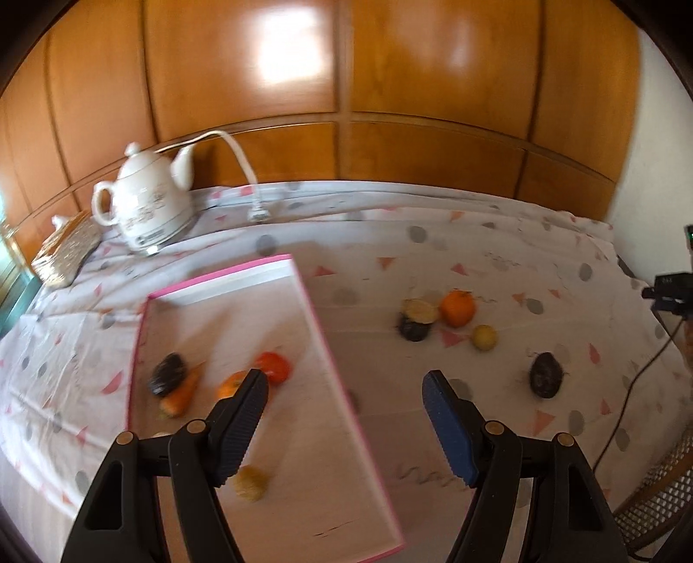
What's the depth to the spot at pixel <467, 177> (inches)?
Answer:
17.9 inches
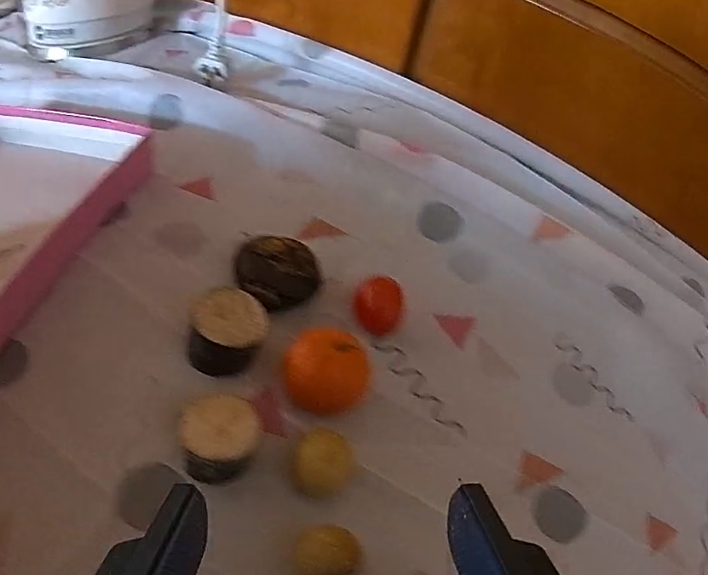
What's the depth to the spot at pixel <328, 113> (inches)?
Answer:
16.8 inches
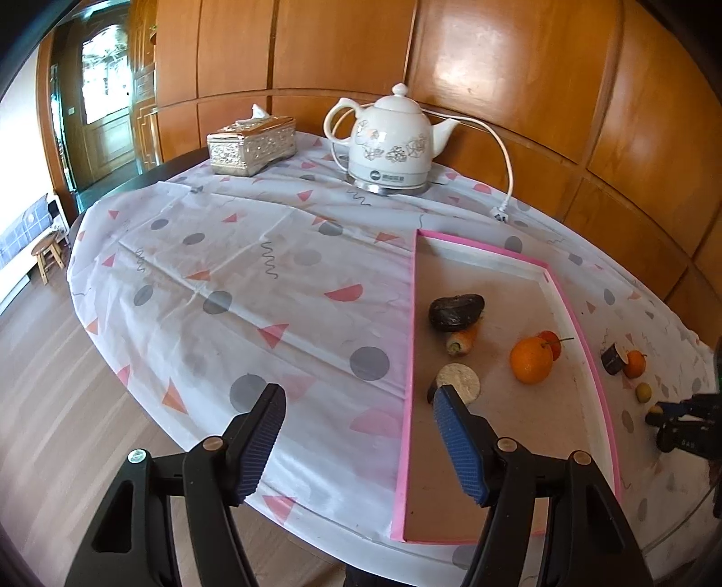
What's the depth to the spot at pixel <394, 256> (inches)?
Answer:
12.3 inches
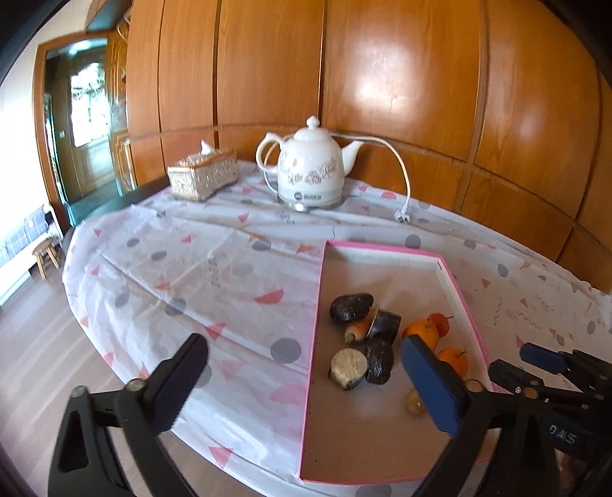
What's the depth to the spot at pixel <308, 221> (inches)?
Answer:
17.0 inches
